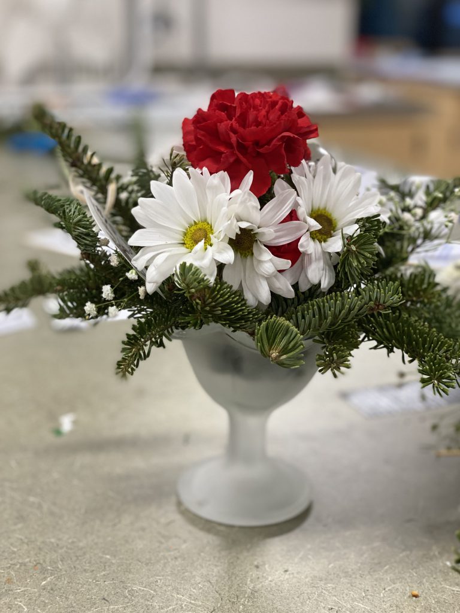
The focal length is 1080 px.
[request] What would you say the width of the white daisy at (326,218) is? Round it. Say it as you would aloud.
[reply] Six centimetres.
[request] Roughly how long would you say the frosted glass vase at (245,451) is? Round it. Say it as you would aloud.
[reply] Eleven centimetres.
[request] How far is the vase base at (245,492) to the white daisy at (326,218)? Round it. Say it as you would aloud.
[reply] Eighteen centimetres.
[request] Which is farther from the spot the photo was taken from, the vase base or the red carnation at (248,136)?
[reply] The vase base.
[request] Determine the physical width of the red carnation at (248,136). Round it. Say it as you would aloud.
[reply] Seven centimetres.
